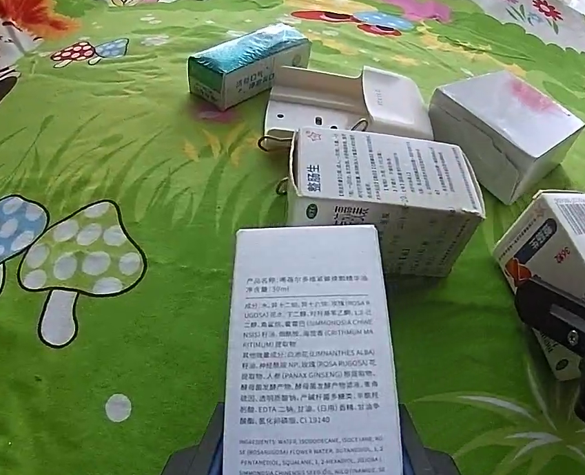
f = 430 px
1. Compared with the spot at pixel x=417, y=145, is the spot at pixel x=186, y=87 closer to the camera? Answer yes or no.
No
2. Compared with the spot at pixel x=321, y=66, is the green cartoon tablecloth at x=41, y=378 closer to the camera? Answer yes or no.
Yes
3. Compared with the spot at pixel x=296, y=309, is the spot at pixel x=501, y=330 closer to the camera? Answer yes or no.
No
4. Compared with the spot at pixel x=140, y=421, is the spot at pixel x=435, y=305 closer to the camera? Answer yes or no.
No
